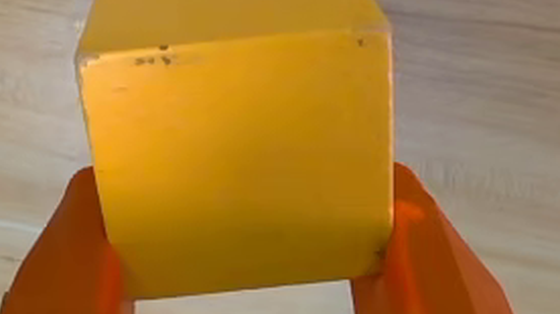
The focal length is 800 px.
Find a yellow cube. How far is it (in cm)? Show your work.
Position in the image: (238, 80)
Edges: (91, 142), (390, 109)
Apparent span = √((390 - 91)² + (142 - 109)²) = 301 px
True span ≈ 4.3 cm
Depth = focal length · true span / apparent span = 800 · 4.3 / 301 = 11.4 cm
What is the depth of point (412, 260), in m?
0.114
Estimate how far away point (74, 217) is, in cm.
12.7
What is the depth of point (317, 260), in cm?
12.4
